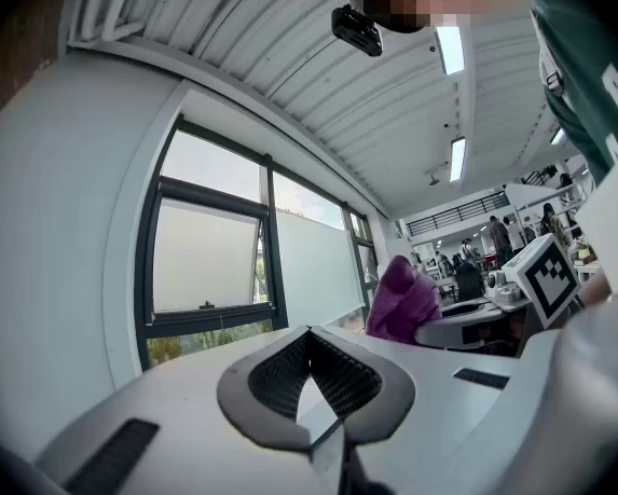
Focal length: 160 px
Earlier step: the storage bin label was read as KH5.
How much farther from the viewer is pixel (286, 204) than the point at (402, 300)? 159 centimeters.
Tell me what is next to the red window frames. The window frames are dark grey or black, not red, and a white wall is next to them.
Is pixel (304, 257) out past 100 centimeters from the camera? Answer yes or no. Yes.
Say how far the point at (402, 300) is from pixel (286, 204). 171 centimeters.
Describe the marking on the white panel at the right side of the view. A black-and-white square fiducial-style pattern
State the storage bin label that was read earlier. KH5
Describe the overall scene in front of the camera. The view is a wide-angle look across a bright indoor workspace with white walls, dark-framed windows and a ribbed white ceiling. A gripper is in the foreground with pale desk surfaces beyond it, and a purple fabric item sits near the windows. Several people and more workstations are visible in the background on the right.
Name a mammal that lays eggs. The platypus
